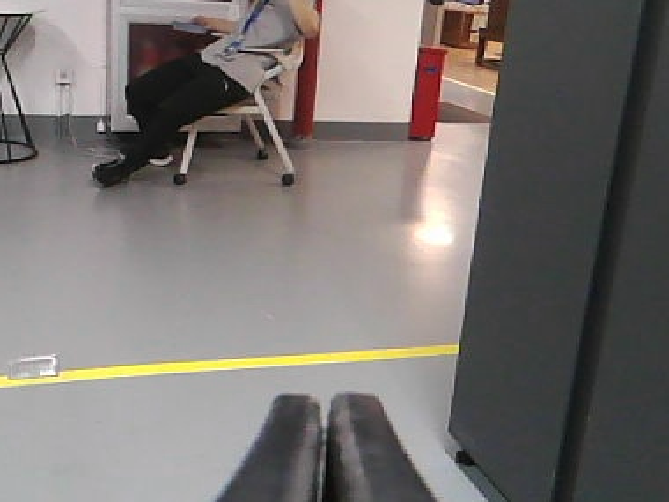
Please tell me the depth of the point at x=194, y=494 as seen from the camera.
1.71 meters
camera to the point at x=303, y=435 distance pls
0.10 meters
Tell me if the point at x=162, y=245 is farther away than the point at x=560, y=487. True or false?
True
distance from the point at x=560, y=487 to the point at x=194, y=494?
0.69 meters
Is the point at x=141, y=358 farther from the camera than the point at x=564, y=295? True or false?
True
